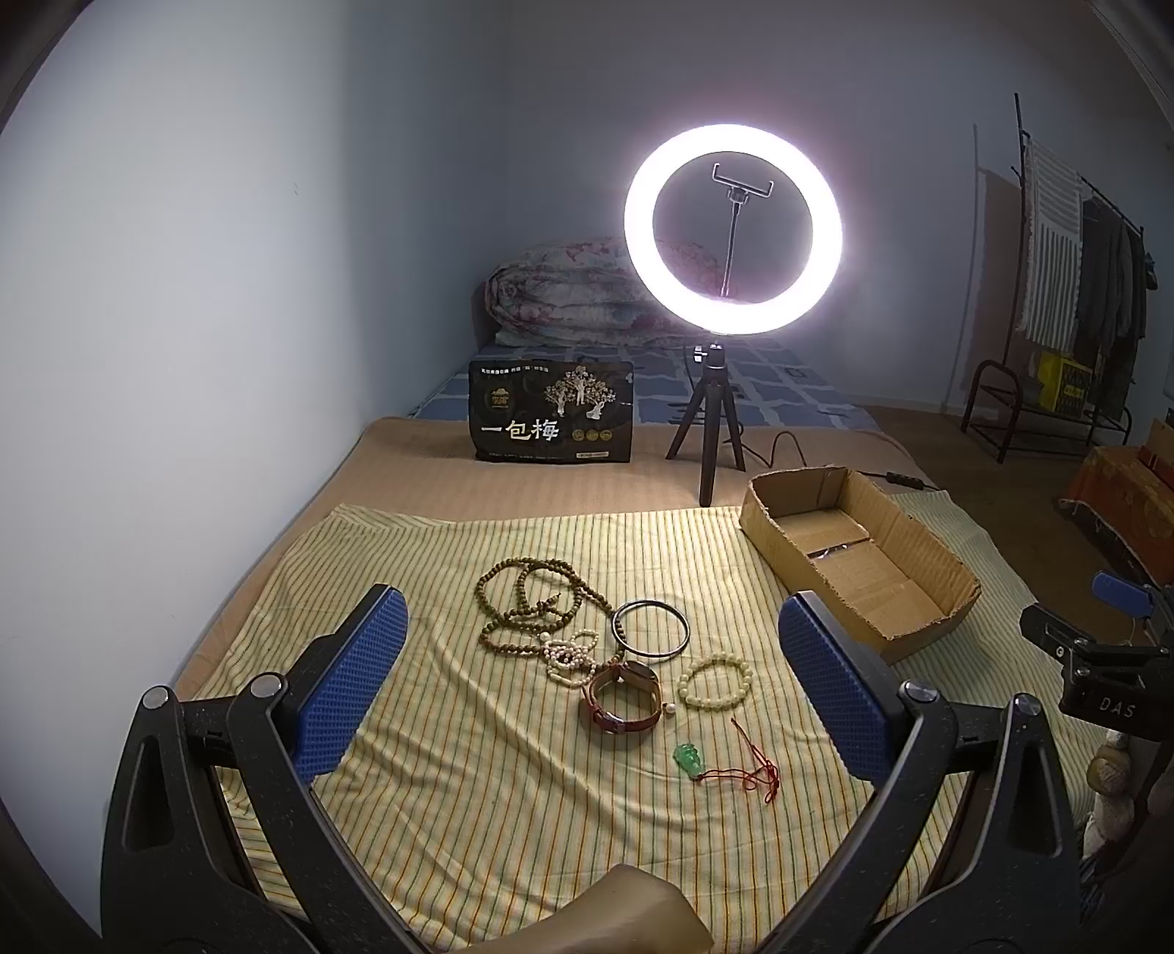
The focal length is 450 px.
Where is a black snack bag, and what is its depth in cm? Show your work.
Location: (552, 412)
Edges: (467, 409), (633, 412)
Size in the image = √((633 - 467)² + (412 - 409)²) = 166 px
Physical size ≈ 24.0 cm
Depth = focal length · physical size / size in the image = 450 · 24.0 / 166 = 65.1 cm
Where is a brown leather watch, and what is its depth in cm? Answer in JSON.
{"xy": [622, 696], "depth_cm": 32.9}
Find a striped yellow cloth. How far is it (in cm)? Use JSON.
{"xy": [456, 793], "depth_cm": 24.9}
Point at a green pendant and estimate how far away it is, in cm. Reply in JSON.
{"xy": [687, 758], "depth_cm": 27.4}
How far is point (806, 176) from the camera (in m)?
0.391
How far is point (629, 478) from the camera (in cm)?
63.8
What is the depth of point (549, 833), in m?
0.227
